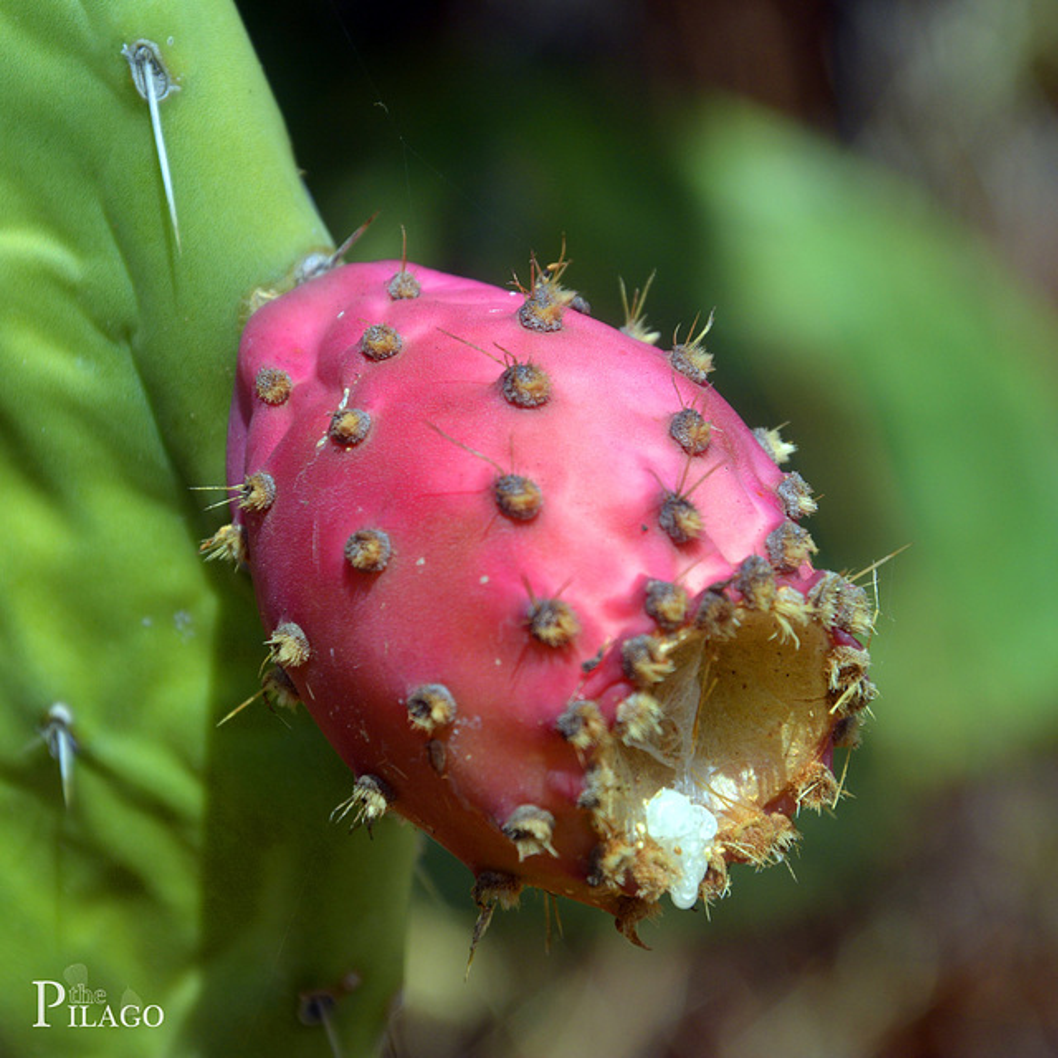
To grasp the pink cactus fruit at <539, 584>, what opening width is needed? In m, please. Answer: Approximately 0.046 m.
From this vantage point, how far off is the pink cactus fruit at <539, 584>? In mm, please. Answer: Approximately 131 mm.
